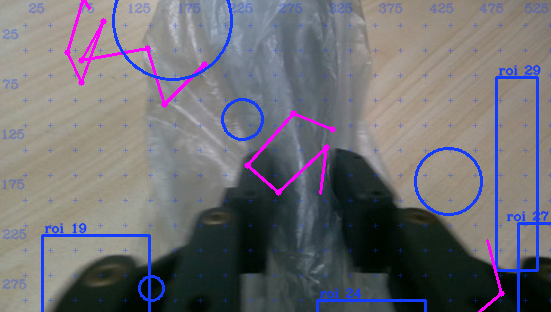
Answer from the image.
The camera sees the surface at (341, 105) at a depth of 11.6 cm.
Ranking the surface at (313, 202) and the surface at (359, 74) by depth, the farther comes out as the surface at (359, 74).
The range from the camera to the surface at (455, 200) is 11.7 cm.
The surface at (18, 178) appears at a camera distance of 11.2 cm.
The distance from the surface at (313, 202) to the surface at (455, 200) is 6.7 cm.
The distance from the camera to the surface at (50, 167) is 11.5 cm.
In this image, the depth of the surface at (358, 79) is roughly 12.4 cm.
